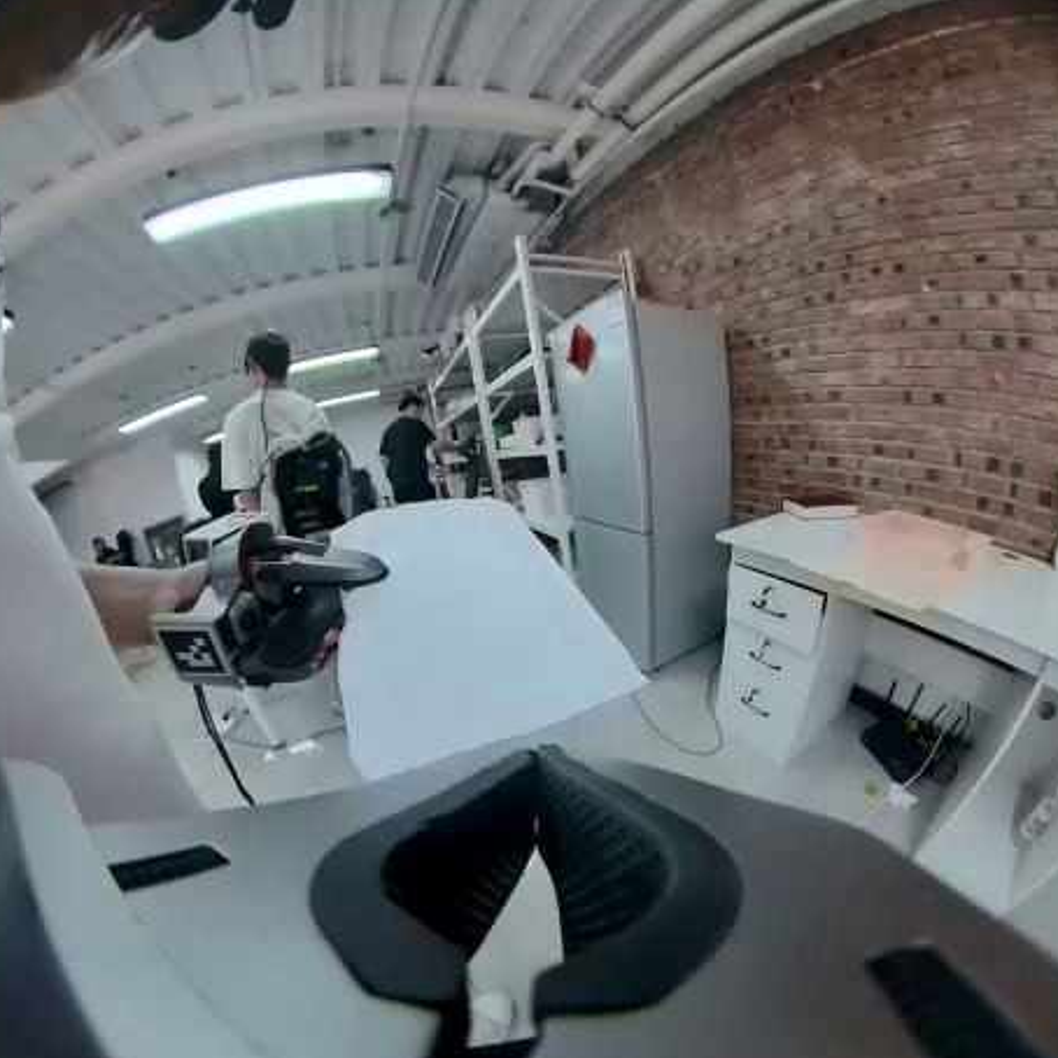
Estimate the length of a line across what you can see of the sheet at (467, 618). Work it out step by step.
True span: about 19.9 cm
Endpoints: (337, 657), (576, 586)
Span in the image = sqrt((576 - 337)^2 + (657 - 586)^2) = 249 px
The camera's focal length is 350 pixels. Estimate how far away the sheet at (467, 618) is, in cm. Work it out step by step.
Distance = focal length * true span / span in the image = 350 * 19.9 / 249 = 28.0 cm
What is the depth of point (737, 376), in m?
1.340
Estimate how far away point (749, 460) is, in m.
1.426
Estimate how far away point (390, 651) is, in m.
0.249
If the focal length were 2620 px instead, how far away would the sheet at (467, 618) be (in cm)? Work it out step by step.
Distance = focal length * true span / span in the image = 2620 * 19.9 / 249 = 209.4 cm
